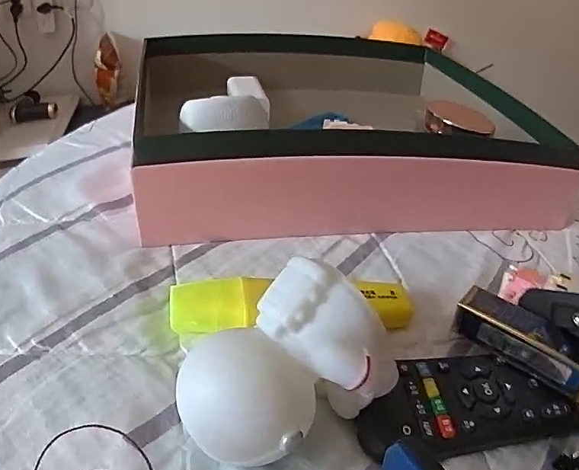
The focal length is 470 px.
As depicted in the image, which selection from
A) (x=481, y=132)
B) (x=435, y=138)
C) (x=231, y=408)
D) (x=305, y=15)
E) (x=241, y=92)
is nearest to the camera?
(x=231, y=408)

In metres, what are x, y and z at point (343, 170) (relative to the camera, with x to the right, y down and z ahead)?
(0.027, -0.032, 0.230)

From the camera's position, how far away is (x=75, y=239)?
222 mm

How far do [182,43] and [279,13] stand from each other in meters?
0.975

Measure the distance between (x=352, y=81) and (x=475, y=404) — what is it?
13.93 inches

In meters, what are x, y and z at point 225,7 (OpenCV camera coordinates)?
(-0.144, -0.636, 1.195)

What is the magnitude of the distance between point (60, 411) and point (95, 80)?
1178mm

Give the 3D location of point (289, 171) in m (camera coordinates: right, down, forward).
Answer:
(0.000, -0.030, 0.223)

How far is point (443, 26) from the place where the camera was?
1361 mm

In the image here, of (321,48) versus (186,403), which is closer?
(186,403)

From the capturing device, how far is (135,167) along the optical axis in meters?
0.204

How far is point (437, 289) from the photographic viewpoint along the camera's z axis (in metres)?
0.222

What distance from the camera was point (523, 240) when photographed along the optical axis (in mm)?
271

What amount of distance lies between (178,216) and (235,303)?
6.5 cm

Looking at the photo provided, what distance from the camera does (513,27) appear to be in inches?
55.16

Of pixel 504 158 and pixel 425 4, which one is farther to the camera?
pixel 425 4

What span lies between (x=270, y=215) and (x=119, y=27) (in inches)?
45.64

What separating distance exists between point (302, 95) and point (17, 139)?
85.0 cm

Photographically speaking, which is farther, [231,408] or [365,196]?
[365,196]

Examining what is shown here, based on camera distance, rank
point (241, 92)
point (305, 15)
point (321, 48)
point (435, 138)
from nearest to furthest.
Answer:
point (435, 138) → point (241, 92) → point (321, 48) → point (305, 15)

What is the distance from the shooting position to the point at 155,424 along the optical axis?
0.472 feet

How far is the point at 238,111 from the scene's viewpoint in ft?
0.801

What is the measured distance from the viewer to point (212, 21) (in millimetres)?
1209
